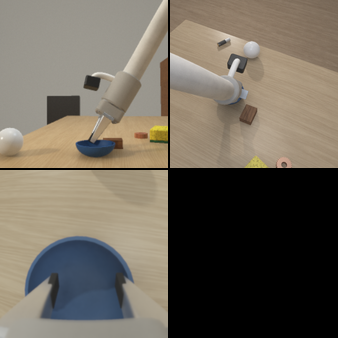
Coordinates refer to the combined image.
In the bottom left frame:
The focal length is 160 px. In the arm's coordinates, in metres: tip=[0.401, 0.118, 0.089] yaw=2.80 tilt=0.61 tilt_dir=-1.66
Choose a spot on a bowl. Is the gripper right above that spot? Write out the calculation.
Bowl: at (80, 278)
Going straight down, the gripper lands at: (91, 280)
Gap right in the image ≈ -0.009 m
Gap up in the image ≈ 0.002 m
Image right, in the arm's axes = (cos(yaw), sin(yaw)) = (cos(2.80), sin(2.80)) = (-0.942, 0.335)
Image up, in the arm's axes = (-sin(yaw), cos(yaw)) = (-0.335, -0.942)
Move = gap right × image right + gap up × image up = -0.009 × (-0.942, 0.335) + 0.002 × (-0.335, -0.942) = (0.008, -0.005) m
New position = tip + move = (0.401, 0.118) + (0.008, -0.005) = (0.409, 0.113) m
Length of the move = √(0.008² + (-0.005)²) = 0.009 m
Lined up (within 0.02 m)? 0.009 < 0.02, so yes
